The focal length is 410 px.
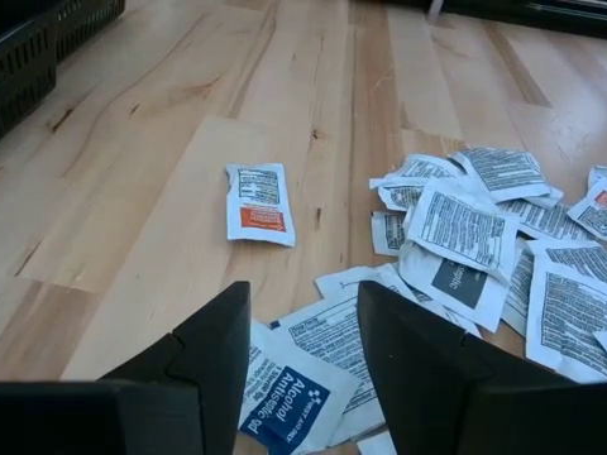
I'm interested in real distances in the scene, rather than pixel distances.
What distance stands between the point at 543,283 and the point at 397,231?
0.221ft

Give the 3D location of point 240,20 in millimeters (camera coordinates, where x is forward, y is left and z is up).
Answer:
(392, 61, 200)

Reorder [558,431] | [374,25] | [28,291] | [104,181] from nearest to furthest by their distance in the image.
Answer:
1. [558,431]
2. [28,291]
3. [104,181]
4. [374,25]

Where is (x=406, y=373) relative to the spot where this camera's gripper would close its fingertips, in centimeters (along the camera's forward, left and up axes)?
(-3.1, -1.9, -0.8)

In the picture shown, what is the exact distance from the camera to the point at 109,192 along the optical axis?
20.1 cm

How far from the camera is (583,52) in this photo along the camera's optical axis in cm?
47.1

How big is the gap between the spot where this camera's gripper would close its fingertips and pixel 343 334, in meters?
0.052

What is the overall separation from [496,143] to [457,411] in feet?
0.898

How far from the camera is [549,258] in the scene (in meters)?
0.205

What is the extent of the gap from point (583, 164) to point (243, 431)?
0.946 feet

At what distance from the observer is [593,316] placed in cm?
18.5

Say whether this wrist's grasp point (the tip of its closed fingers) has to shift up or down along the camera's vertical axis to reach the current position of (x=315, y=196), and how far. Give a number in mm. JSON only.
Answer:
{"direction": "up", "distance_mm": 37}

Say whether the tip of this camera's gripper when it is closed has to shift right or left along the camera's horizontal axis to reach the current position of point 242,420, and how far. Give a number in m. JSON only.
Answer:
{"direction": "left", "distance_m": 0.021}

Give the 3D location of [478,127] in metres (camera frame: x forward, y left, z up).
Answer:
(0.311, -0.128, 0.074)

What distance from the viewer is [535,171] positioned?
0.252m

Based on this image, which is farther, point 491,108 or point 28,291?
point 491,108

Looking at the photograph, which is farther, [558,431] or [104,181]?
[104,181]

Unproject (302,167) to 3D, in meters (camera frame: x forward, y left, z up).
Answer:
(0.242, 0.001, 0.035)

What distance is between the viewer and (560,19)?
50.4 centimetres

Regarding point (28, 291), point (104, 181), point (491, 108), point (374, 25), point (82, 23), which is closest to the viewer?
point (28, 291)

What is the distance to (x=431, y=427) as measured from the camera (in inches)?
2.78

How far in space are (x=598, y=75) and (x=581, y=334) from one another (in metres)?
0.359

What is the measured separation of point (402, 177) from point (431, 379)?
17.5 cm

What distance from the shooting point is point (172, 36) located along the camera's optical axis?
1.134 ft

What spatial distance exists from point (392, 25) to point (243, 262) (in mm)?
367

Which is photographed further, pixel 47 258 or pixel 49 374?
pixel 47 258

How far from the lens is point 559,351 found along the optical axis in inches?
6.78
